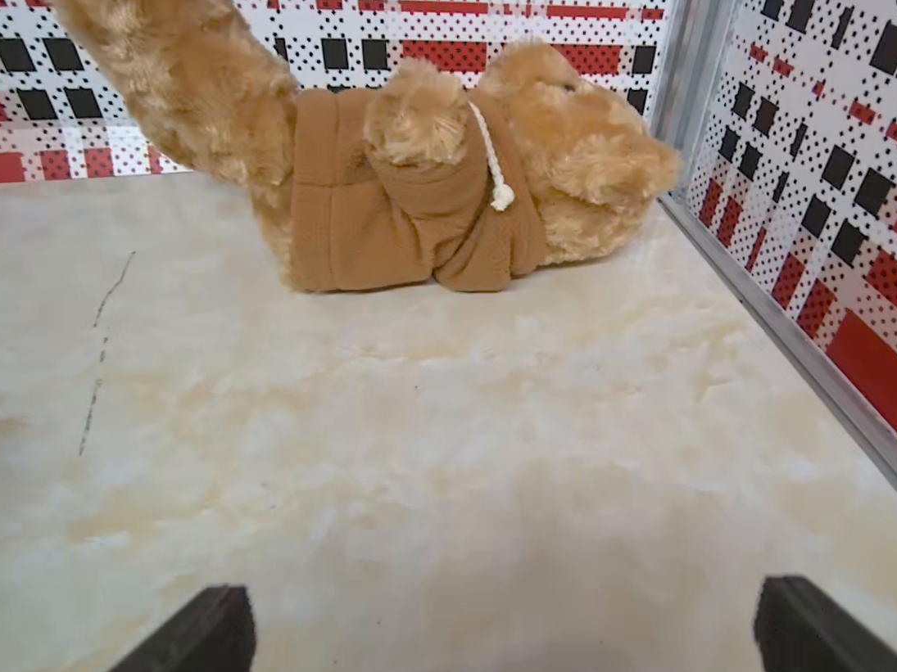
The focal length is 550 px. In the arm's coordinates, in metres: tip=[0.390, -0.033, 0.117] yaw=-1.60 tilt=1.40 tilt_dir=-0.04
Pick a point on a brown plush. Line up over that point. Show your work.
Brown plush: at (414, 170)
Going straight down, the gripper lands: below the picture
Gap right in the picture ≈ -0.035 m
Gap up in the picture ≈ 0.182 m
Picture right, in the arm's axes = (cos(yaw), sin(yaw)) = (cos(-1.60), sin(-1.60)) = (-0.029, -1.000)
Picture up, in the arm's axes = (-sin(yaw), cos(yaw)) = (1.000, -0.029)
Move = gap right · picture right + gap up · picture up = -0.035 · (-0.029, -1.000) + 0.182 · (1.000, -0.029) = (0.183, 0.030) m
Goal = tip + move = (0.390, -0.033) + (0.183, 0.030) = (0.573, -0.003) m
Distance to move = √(0.183² + 0.030²) = 0.185 m
Lined up before the move (within 0.02 m)? 0.185 ≥ 0.02, so no
